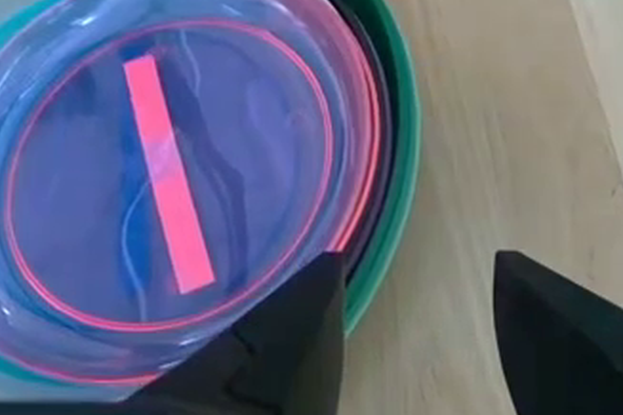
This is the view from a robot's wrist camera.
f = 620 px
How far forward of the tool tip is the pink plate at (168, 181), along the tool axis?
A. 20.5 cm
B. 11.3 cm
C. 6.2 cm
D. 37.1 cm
B
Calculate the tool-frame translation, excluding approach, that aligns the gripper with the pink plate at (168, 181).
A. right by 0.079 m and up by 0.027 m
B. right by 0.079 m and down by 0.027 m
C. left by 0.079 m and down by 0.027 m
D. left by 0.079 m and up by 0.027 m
C
